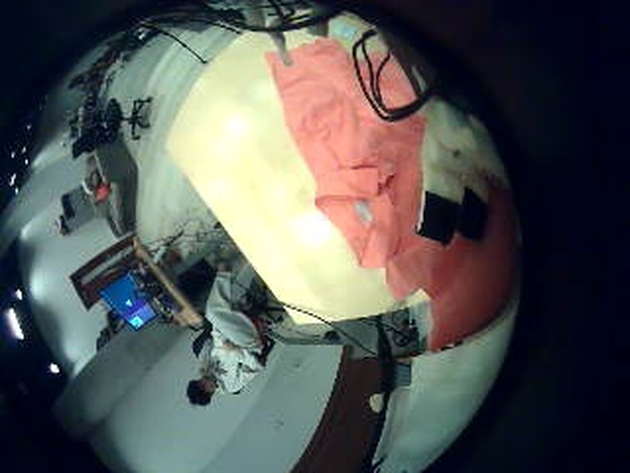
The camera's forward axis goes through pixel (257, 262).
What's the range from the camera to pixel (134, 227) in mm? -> 3135 millimetres
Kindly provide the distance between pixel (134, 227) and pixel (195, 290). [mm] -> 3039 millimetres
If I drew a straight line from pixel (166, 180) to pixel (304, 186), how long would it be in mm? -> 2045 millimetres
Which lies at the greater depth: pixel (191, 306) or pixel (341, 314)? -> Pixel (191, 306)
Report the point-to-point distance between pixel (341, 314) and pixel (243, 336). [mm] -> 857 millimetres
